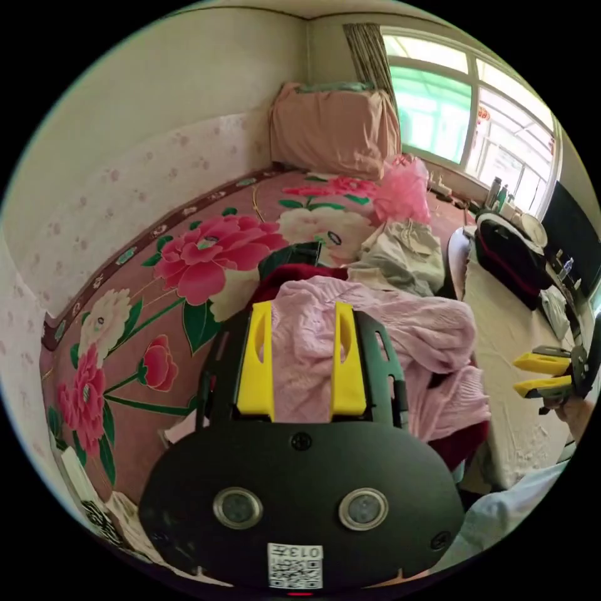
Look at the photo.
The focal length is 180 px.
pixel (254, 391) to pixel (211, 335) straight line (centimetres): 34.9
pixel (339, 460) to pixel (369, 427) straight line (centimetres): 1.5
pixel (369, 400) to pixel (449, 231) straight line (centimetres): 92.4
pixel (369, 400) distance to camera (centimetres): 6.4
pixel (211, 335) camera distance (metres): 0.360
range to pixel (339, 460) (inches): 1.6
